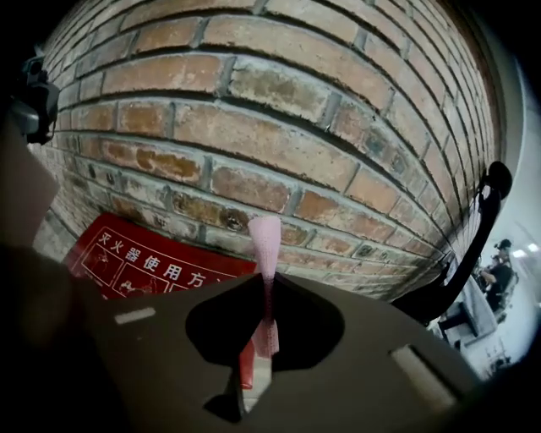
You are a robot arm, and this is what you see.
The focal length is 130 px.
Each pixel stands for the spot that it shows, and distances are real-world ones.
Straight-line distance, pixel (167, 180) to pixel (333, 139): 23.2cm.
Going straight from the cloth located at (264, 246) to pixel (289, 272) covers 22.0cm.
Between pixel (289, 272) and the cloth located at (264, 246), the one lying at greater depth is pixel (289, 272).
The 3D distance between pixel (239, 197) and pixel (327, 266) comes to 25.1cm.
